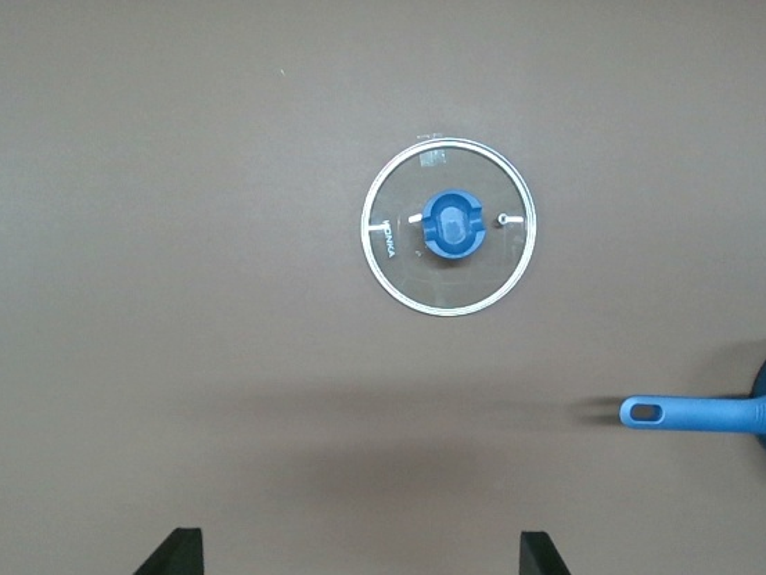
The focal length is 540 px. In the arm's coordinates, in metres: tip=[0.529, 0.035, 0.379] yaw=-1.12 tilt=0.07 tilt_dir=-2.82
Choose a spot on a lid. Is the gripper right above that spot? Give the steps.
Lid: pixel (446, 232)
Where the gripper would land: (391, 339)
Offset right in the picture ≈ 0.052 m
Offset up in the picture ≈ 0.105 m
Picture right, in the arm's axes = (cos(yaw), sin(yaw)) = (cos(-1.12), sin(-1.12)) = (0.436, -0.900)
Picture up, in the arm's axes = (-sin(yaw), cos(yaw)) = (0.900, 0.436)
Move = offset right · picture right + offset up · picture up = 0.052 · (0.436, -0.900) + 0.105 · (0.900, 0.436) = (0.117, -0.001) m
Goal = tip + move = (0.529, 0.035) + (0.117, -0.001) = (0.646, 0.034) m
Distance to move = √(0.117² + (-0.001)²) = 0.117 m
Lined up (within 0.02 m)? 0.117 ≥ 0.02, so no
